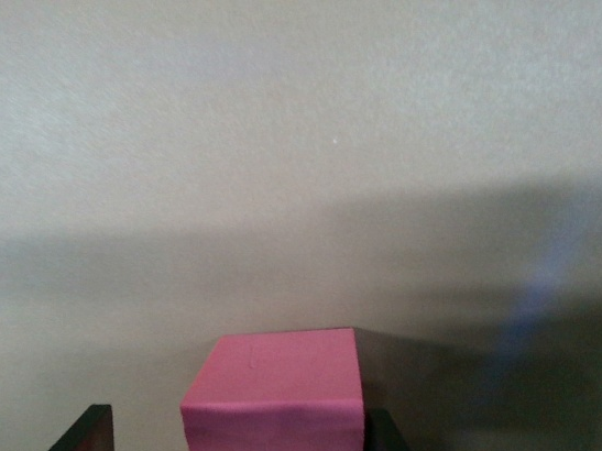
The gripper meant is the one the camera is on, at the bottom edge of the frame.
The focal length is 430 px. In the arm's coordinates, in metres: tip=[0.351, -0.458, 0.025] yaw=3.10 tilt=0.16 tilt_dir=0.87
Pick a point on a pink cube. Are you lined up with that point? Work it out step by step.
Pink cube: at (271, 407)
Going straight down, the gripper lands at: (239, 429)
Gap right in the image: about 0.015 m
Gap up in the image: about 0.024 m
Image right, in the arm's axes = (cos(yaw), sin(yaw)) = (cos(3.10), sin(3.10)) = (-0.999, 0.042)
Image up, in the arm's axes = (-sin(yaw), cos(yaw)) = (-0.042, -0.999)
Move = gap right * image right + gap up * image up = 0.015 * (-0.999, 0.042) + 0.024 * (-0.042, -0.999) = (-0.016, -0.023) m
Goal = tip + move = (0.351, -0.458) + (-0.016, -0.023) = (0.335, -0.481) m
Length of the move = sqrt((-0.016)^2 + (-0.023)^2) = 0.028 m
Lined up (within 0.02 m)? 0.028 >= 0.02, so no
